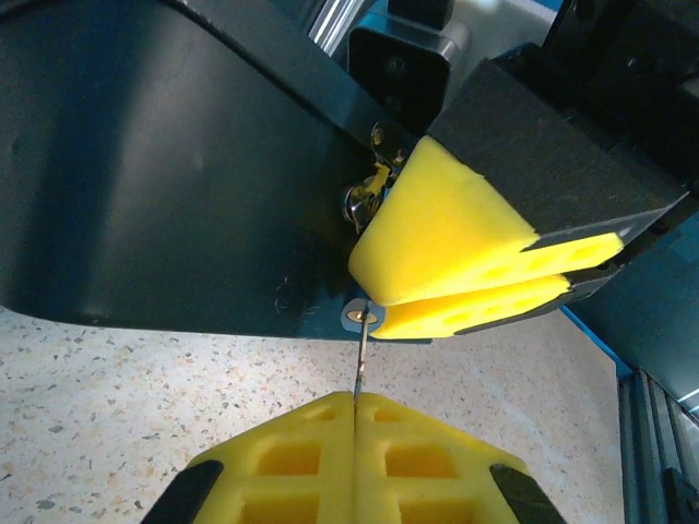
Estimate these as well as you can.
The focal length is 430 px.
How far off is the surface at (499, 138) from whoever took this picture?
10.1 centimeters
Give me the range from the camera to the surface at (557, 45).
12.3 centimeters
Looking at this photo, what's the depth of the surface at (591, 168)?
9.7 centimeters
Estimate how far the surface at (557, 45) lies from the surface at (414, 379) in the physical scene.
23.3 centimeters
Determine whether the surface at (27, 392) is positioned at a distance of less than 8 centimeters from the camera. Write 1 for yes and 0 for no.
0
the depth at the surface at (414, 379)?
30.3 centimeters
